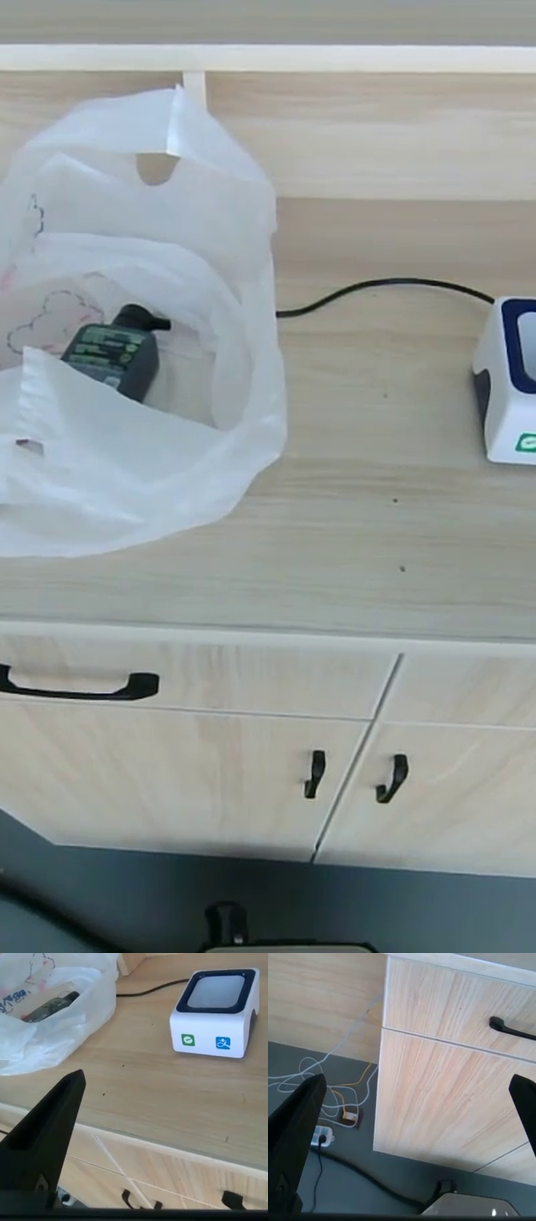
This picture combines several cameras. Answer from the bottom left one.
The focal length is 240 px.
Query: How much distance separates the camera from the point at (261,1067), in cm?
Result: 27.5 cm
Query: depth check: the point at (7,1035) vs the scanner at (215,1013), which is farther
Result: the point at (7,1035)
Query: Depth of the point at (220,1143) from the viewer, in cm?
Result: 22.4 cm
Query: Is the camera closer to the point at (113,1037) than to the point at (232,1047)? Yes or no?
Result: no
